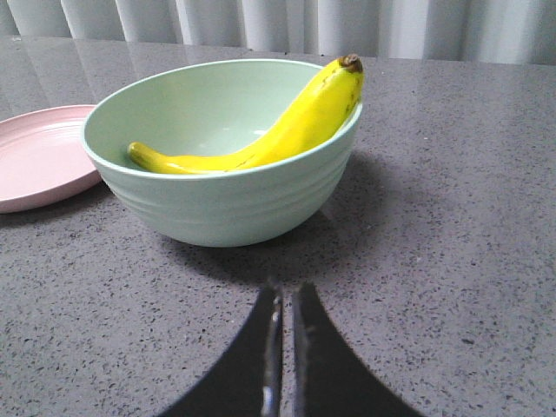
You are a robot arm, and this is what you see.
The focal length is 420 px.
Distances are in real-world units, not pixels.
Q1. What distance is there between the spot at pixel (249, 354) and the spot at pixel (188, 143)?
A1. 32.6 cm

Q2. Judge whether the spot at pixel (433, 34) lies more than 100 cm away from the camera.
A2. no

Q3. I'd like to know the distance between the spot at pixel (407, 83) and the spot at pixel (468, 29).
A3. 14.8 cm

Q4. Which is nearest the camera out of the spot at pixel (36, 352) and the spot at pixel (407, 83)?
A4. the spot at pixel (36, 352)

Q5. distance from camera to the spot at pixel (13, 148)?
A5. 47.2 cm

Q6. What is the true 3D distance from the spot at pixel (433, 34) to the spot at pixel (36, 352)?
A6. 60.7 cm

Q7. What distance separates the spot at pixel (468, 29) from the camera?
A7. 61.3 cm

